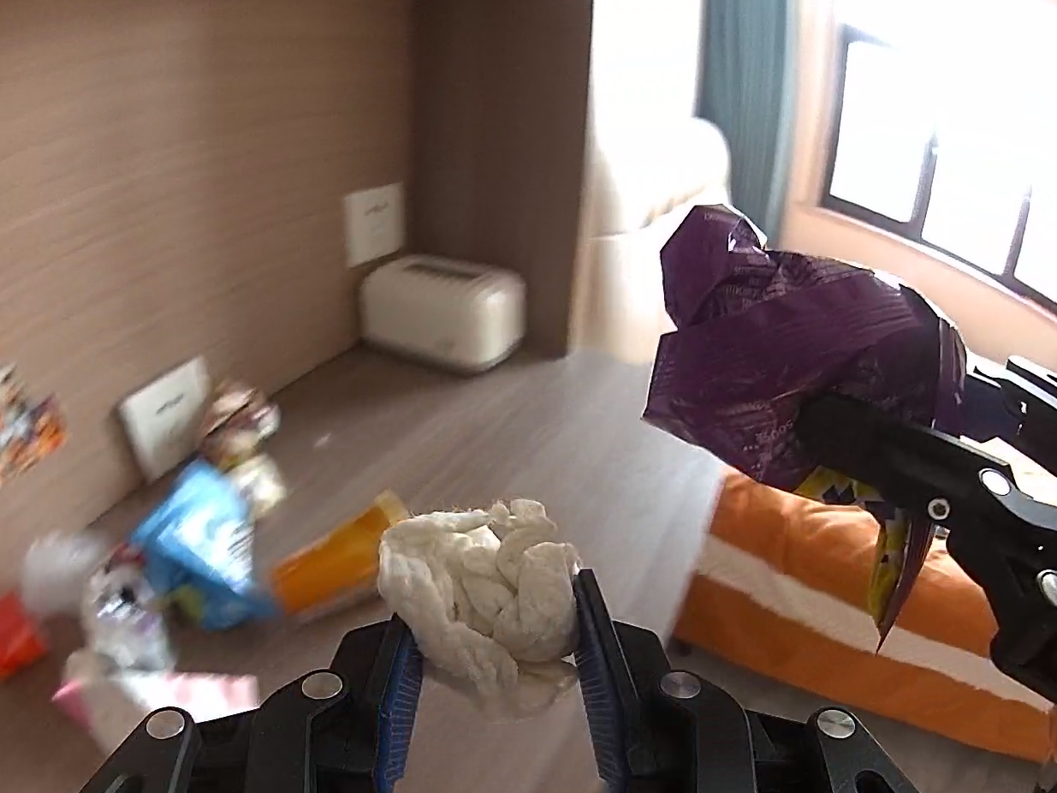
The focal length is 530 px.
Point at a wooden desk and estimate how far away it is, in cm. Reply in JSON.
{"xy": [493, 438], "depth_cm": 47.5}
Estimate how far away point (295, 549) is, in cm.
36.0
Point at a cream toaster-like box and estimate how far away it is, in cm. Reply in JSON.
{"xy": [442, 313], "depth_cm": 53.1}
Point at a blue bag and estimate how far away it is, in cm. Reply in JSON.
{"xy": [198, 545], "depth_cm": 27.8}
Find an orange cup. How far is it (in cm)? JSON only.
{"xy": [330, 565], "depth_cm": 30.4}
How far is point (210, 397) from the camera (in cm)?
44.3
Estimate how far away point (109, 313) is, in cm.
32.1
